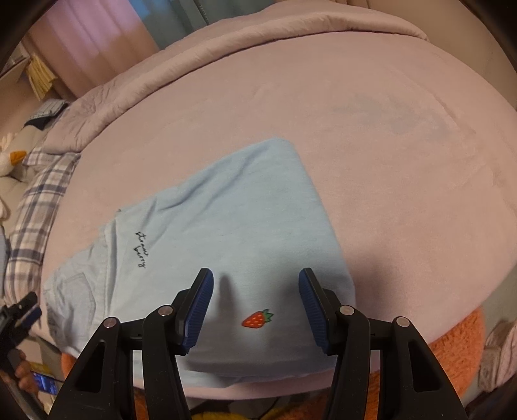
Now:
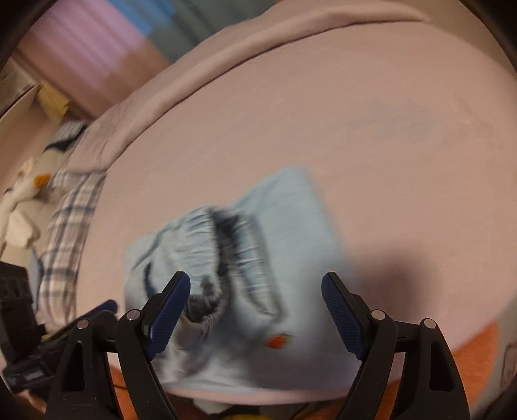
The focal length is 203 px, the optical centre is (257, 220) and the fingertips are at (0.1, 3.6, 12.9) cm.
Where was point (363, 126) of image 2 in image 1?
[348, 115]
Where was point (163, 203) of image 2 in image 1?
[136, 180]
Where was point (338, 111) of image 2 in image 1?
[325, 100]
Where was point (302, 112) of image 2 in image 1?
[289, 98]
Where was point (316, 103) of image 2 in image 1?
[303, 91]
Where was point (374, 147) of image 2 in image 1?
[359, 134]
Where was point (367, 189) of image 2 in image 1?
[351, 170]
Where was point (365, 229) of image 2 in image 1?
[348, 207]
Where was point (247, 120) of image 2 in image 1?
[232, 103]
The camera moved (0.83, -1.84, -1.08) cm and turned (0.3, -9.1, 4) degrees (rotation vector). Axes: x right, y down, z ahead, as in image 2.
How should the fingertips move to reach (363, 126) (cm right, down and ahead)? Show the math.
Match in image 1: (348, 115)
Lens distortion: too large to triangulate
Depth ≈ 17.7 cm
Right of the camera ≈ 11.2 cm
Down from the camera ≈ -10.0 cm
From the fingertips = (right, down, depth) − fingertips = (11.2, -10.0, 17.7) − (0.1, 3.6, 12.9) = (11.1, -13.6, 4.8) cm
If I closed now, would that point be between the fingertips? no
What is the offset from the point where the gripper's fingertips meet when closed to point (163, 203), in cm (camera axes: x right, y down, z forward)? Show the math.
Match in image 1: (136, 180)
Lens distortion: too large to triangulate
Depth ≈ 27.1 cm
Right of the camera ≈ -13.7 cm
Down from the camera ≈ -2.5 cm
From the fingertips = (right, down, depth) − fingertips = (-13.7, -2.5, 27.1) − (0.1, 3.6, 12.9) = (-13.8, -6.1, 14.2) cm
If I closed now, would that point be between the fingertips? no
